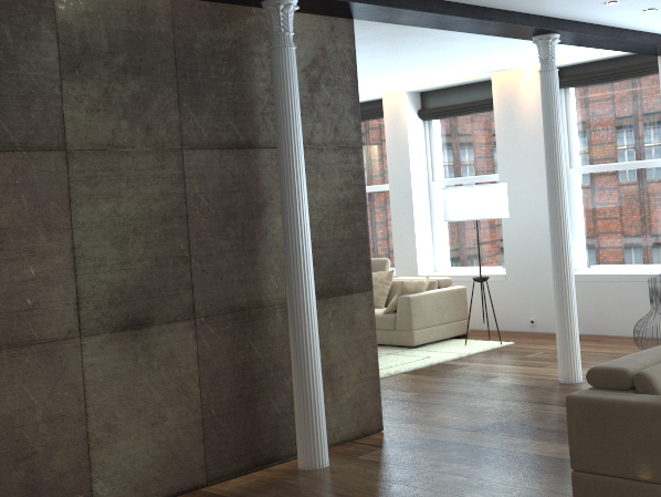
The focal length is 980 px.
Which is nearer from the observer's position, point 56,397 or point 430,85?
point 56,397

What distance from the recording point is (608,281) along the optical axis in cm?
1047

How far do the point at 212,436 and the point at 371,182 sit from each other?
25.7 feet

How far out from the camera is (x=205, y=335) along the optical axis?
5.89 metres

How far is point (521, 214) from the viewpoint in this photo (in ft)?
36.8

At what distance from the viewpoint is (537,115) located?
10.9 m

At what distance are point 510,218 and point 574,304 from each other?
3.30 meters

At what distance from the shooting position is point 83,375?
17.5 ft

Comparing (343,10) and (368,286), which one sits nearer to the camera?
(343,10)

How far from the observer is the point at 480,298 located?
1173 centimetres

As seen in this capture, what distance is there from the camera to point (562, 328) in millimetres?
8124

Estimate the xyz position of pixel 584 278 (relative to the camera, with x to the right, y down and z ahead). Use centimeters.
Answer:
(278, 33, 1068)

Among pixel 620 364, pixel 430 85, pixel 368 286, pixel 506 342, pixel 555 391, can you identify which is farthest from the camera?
pixel 430 85

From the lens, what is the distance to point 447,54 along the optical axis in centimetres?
944

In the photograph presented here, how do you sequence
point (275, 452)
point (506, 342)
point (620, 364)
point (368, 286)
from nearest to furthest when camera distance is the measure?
point (620, 364)
point (275, 452)
point (368, 286)
point (506, 342)

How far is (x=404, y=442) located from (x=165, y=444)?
5.61 feet

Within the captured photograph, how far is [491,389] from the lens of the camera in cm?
815

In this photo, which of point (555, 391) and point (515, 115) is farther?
point (515, 115)

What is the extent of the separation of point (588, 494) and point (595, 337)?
6.00 metres

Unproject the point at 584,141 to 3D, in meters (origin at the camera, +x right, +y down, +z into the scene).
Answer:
(2.86, -1.21, 10.95)

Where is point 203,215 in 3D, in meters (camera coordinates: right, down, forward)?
(-0.76, -0.20, 5.90)

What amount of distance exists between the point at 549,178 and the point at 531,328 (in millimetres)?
3511

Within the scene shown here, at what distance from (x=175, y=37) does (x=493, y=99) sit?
626 cm
